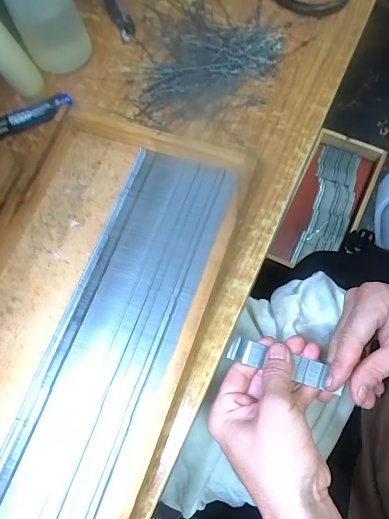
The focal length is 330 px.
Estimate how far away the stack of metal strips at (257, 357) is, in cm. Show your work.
Endpoints: (230, 346), (326, 378)
Real size: about 9.0 cm
Apparent size = sqrt((326 - 230)^2 + (378 - 346)^2) = 101 px
Depth = focal length * real size / apparent size = 330 * 9.0 / 101 = 29.4 cm
